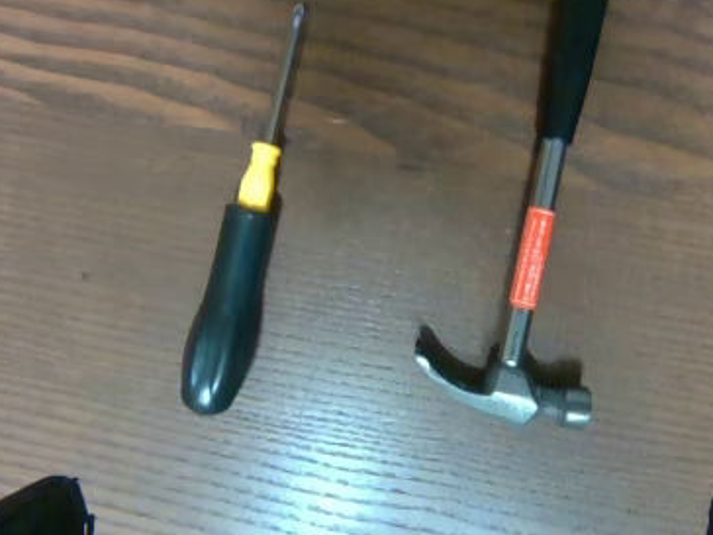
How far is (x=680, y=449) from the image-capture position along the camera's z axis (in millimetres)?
232

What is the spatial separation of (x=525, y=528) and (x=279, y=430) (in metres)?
0.104

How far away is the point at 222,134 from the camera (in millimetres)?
242

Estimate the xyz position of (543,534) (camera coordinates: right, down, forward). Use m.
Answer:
(0.073, 0.104, 0.240)

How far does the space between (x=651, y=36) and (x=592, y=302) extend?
99mm

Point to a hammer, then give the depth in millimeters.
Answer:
[523, 322], 224 millimeters

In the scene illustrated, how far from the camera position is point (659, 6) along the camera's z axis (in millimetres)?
224

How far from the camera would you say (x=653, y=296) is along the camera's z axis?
23.0 cm

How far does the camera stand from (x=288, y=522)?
249mm

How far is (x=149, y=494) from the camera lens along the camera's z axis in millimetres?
254

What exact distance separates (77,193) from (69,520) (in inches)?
7.08

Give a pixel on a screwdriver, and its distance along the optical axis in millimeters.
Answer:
[236, 292], 230 millimeters

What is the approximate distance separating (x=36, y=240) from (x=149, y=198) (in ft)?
0.156

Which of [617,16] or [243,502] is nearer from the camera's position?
[617,16]

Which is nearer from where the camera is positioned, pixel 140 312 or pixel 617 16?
pixel 617 16

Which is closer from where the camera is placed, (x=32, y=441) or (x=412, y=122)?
(x=412, y=122)

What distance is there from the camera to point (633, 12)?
225 millimetres

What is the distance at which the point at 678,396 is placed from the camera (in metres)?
0.231

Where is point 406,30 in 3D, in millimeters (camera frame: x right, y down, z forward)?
(19, -86, 234)
